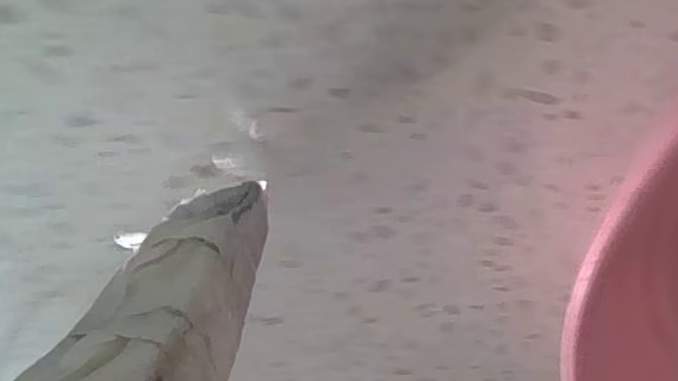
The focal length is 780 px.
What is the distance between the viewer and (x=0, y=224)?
0.152 metres

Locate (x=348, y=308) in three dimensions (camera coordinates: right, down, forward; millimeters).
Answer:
(3, 26, 167)

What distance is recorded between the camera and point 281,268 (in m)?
0.160

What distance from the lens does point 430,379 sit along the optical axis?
18.6 centimetres

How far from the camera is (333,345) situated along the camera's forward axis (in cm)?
17.7

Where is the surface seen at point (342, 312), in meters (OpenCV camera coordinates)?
(0.001, 0.027, 0.168)

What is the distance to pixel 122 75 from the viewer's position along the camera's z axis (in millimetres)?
131

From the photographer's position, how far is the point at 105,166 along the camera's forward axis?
0.143 metres

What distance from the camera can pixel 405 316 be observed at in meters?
0.168

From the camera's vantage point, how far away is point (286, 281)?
0.162 meters

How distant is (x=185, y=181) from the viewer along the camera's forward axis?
0.145 m

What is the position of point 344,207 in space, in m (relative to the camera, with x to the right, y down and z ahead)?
(0.002, 0.003, 0.146)
